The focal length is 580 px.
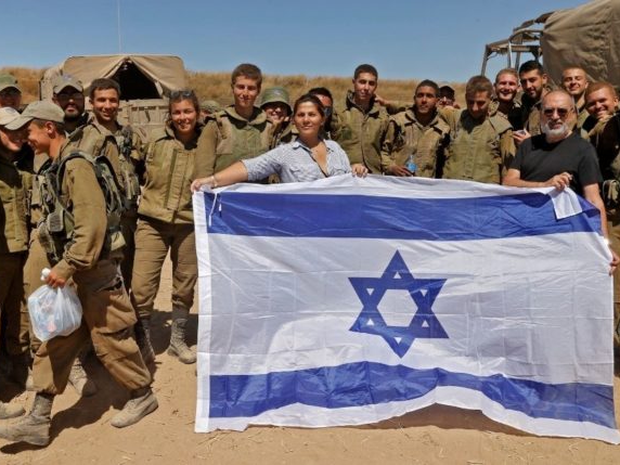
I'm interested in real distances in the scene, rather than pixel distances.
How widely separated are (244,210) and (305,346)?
1000mm

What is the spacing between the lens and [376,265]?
395 centimetres

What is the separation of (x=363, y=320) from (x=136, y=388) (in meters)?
1.61

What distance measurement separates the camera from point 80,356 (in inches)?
187

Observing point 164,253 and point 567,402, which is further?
point 164,253

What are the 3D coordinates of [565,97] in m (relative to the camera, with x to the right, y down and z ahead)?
(1.74, -0.93, 4.14)

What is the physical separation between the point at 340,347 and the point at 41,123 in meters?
2.39

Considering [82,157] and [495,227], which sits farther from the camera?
[495,227]

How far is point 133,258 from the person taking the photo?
489cm

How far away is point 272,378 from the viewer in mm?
3825

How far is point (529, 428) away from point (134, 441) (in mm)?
2546

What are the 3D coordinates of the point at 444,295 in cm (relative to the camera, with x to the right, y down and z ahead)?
(89, 42, 394)

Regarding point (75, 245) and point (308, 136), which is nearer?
point (75, 245)

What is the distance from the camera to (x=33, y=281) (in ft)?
12.0

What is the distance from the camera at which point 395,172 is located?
5.62 metres

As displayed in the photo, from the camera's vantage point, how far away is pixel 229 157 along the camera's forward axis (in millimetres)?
4697

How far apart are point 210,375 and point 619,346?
3627mm

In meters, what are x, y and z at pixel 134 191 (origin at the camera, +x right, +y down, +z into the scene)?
(-1.39, -0.33, 4.49)

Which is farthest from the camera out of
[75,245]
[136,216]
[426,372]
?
[136,216]

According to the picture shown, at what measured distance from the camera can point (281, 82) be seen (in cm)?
3383

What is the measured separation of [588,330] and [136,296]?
335 cm

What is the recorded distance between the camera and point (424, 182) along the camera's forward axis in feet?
13.4

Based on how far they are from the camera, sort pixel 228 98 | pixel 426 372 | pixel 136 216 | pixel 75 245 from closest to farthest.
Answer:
pixel 75 245, pixel 426 372, pixel 136 216, pixel 228 98
